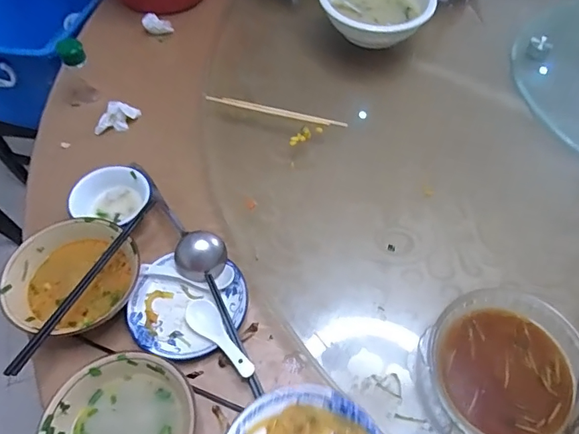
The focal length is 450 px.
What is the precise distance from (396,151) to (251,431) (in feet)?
1.601

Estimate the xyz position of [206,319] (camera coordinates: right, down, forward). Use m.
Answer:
(-0.108, 0.134, 0.604)

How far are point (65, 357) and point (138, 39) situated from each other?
633 mm

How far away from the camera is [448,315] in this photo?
0.553m

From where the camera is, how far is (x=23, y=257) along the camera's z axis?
0.619m

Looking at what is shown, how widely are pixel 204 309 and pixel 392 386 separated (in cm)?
26.2

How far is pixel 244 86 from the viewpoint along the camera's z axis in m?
0.864

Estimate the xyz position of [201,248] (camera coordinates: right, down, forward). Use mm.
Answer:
(-121, 43, 638)

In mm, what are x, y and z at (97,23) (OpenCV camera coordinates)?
(-391, -396, 960)

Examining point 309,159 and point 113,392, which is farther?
point 309,159

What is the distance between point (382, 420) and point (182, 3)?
0.868m

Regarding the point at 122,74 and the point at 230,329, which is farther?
the point at 122,74

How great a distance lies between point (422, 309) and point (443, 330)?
6.4cm

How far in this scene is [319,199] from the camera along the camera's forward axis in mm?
692

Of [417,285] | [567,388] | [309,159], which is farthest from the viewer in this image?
[309,159]

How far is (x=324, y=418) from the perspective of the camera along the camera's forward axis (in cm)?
43.0

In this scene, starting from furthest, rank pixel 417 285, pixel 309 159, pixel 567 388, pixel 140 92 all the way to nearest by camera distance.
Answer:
1. pixel 140 92
2. pixel 309 159
3. pixel 417 285
4. pixel 567 388

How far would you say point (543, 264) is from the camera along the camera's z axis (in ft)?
2.217

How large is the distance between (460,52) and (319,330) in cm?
68.3

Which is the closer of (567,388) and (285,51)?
(567,388)

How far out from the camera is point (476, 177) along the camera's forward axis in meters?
0.792

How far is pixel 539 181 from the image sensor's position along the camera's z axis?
776mm

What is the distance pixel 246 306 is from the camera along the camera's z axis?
24.63 inches
